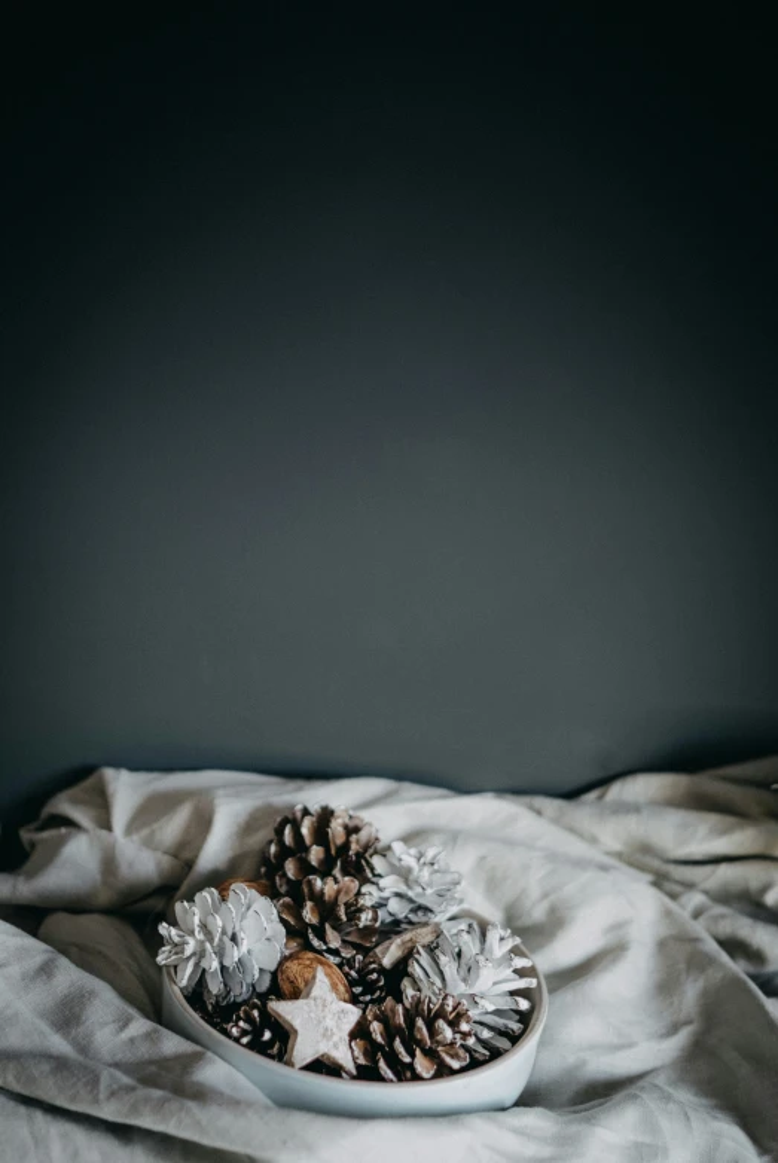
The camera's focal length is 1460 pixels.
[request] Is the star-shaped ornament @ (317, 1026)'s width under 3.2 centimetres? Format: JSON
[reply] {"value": false}
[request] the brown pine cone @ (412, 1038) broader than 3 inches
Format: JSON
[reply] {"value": false}
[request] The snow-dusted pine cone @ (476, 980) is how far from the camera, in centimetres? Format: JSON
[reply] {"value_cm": 71.7}
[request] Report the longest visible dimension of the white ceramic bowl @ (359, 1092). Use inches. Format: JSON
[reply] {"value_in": 6.7}
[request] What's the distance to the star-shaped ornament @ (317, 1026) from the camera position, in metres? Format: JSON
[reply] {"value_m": 0.675}
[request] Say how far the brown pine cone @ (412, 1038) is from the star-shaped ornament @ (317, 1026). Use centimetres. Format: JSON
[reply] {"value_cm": 4.5}
